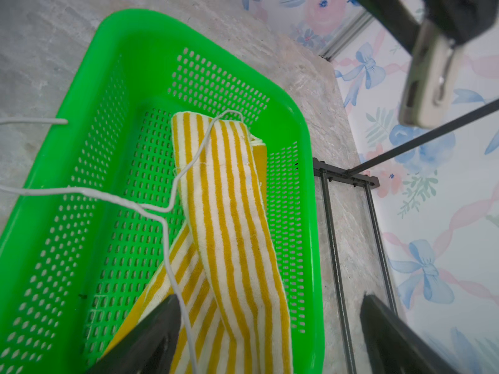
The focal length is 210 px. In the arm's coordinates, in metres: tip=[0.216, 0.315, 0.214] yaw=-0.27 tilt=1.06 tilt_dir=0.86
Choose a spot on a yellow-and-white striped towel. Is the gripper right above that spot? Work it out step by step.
Yellow-and-white striped towel: at (223, 260)
Going straight down, the gripper lands at: (170, 299)
Error right in the picture ≈ 0.028 m
Error up in the picture ≈ 0.035 m
Picture right, in the arm's axes = (cos(yaw), sin(yaw)) = (cos(-0.27), sin(-0.27)) = (0.964, -0.267)
Picture up, in the arm's axes = (-sin(yaw), cos(yaw)) = (0.267, 0.964)
Move = error right × picture right + error up × picture up = 0.028 × (0.964, -0.267) + 0.035 × (0.267, 0.964) = (0.036, 0.026) m
Goal = tip + move = (0.216, 0.315) + (0.036, 0.026) = (0.252, 0.341) m
Distance to move = √(0.036² + 0.026²) = 0.044 m
Lined up (within 0.02 m)? 0.044 ≥ 0.02, so no
